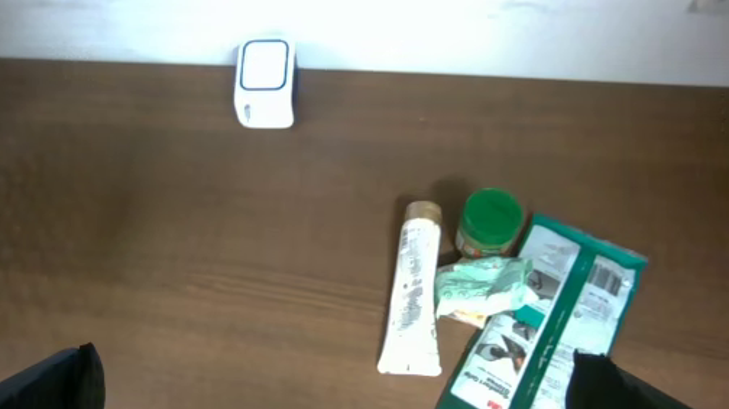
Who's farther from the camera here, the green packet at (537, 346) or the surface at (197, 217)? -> The surface at (197, 217)
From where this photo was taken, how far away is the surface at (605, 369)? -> Approximately 3.4 inches
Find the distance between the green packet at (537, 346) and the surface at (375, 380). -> Approximately 7.5 inches
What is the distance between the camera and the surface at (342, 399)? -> Approximately 21.1 inches
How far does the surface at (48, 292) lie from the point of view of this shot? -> Approximately 23.9 inches
